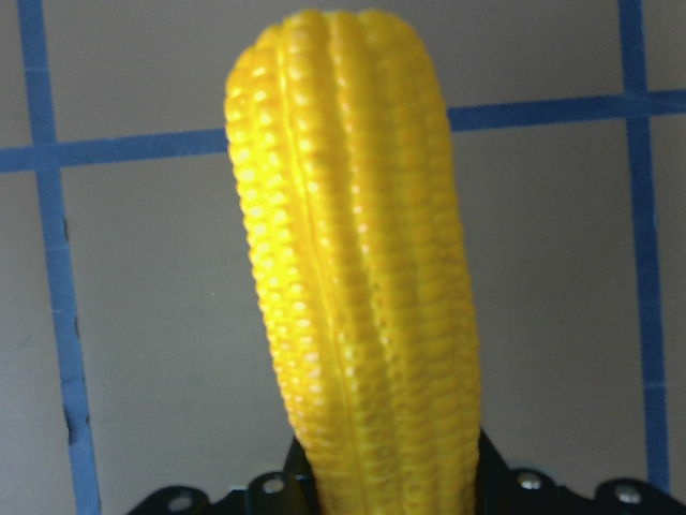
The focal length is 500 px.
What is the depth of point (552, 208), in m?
0.199
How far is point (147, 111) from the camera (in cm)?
19.3
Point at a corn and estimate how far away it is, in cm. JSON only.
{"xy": [339, 131], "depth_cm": 9.6}
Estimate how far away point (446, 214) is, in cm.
10.6
